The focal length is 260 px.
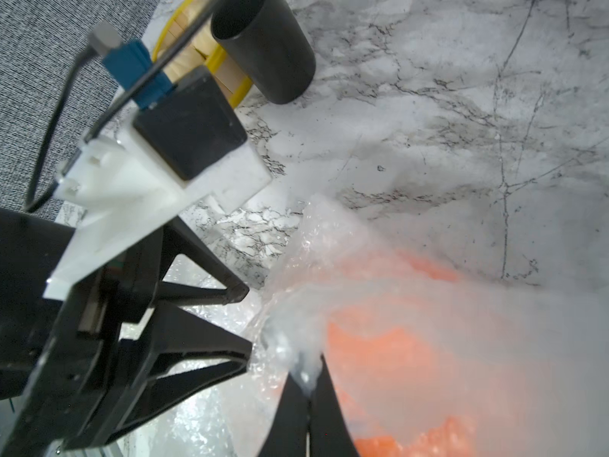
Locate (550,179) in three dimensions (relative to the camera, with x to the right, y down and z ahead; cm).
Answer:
(18.4, -3.4, 18.5)

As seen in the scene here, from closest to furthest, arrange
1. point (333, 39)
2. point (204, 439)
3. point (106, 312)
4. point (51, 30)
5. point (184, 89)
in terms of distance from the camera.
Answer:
point (184, 89)
point (106, 312)
point (204, 439)
point (333, 39)
point (51, 30)

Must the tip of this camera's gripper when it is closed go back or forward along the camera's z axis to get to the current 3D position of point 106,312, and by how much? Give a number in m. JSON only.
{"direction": "forward", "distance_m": 0.021}

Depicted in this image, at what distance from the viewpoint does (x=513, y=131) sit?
0.666ft

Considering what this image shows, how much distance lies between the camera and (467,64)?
230 mm

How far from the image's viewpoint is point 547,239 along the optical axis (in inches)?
7.08

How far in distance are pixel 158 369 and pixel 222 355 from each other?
1.29 inches

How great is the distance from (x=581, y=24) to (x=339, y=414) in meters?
0.316

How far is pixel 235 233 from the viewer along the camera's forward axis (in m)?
0.326

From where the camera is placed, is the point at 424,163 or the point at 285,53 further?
the point at 285,53

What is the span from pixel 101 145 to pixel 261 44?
21.0 cm

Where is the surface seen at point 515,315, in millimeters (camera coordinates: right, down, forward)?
(150, 57, 180)

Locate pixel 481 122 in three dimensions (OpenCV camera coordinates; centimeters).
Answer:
(15.3, -8.6, 21.6)

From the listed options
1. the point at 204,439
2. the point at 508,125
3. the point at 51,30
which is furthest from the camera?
the point at 51,30

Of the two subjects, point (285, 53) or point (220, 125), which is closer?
point (220, 125)

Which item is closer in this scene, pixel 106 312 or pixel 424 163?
pixel 106 312

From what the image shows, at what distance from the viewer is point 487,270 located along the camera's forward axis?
0.633ft

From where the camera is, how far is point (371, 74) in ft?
0.912

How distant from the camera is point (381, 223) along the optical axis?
0.788 feet

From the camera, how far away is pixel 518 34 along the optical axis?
0.215 metres

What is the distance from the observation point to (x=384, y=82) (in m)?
0.268

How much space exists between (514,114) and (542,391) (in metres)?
0.191

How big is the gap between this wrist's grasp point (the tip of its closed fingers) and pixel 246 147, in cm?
8.2

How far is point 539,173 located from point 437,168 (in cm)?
7.1

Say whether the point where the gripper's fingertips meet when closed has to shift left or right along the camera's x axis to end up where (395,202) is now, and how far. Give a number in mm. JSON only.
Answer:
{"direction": "right", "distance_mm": 83}

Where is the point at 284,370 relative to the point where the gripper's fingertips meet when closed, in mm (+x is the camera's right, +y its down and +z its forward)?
(-10, 3, 4)

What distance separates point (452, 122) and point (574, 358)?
0.184 m
